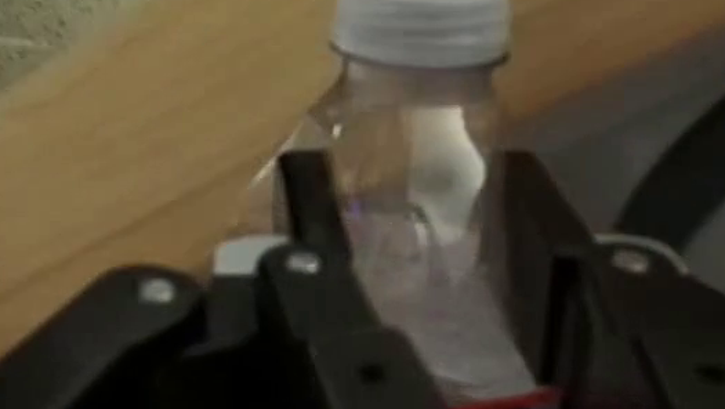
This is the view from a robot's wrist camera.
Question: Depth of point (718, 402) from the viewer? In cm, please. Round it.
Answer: It's roughly 10 cm from the lens.

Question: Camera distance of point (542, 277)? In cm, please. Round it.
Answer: It's about 15 cm away.

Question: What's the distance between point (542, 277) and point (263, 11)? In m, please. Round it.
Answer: About 0.10 m.

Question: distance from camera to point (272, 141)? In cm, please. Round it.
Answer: 23 cm, roughly.

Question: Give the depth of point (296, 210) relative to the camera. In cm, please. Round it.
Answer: Roughly 15 cm.

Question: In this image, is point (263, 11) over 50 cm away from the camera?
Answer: No

